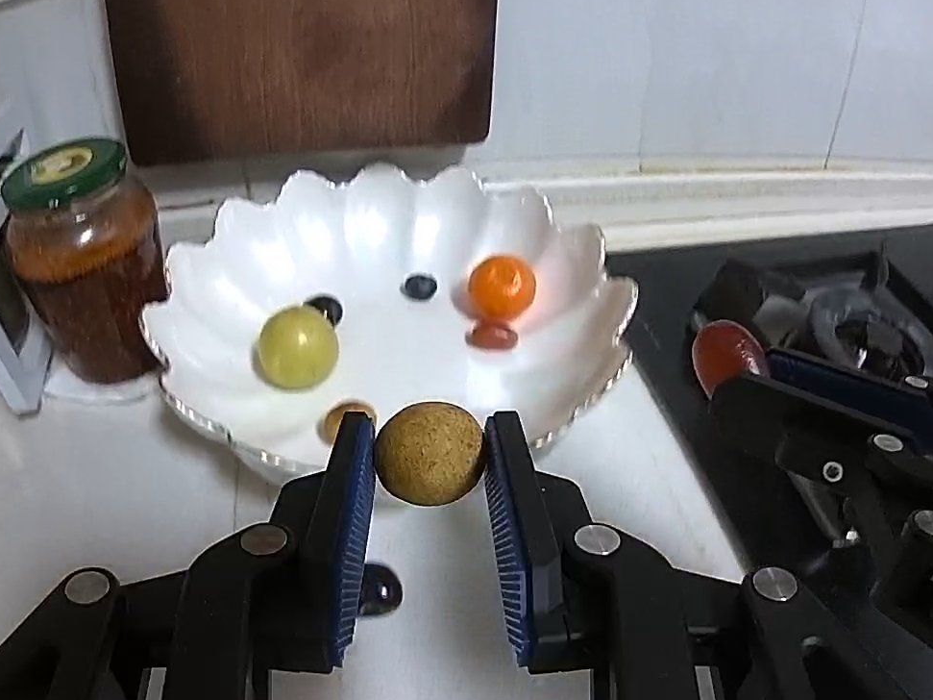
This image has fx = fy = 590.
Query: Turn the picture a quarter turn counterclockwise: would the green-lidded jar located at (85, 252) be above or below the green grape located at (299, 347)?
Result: below
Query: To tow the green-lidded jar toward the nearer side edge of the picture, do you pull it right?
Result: no
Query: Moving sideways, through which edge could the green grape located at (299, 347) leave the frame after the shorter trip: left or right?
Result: left
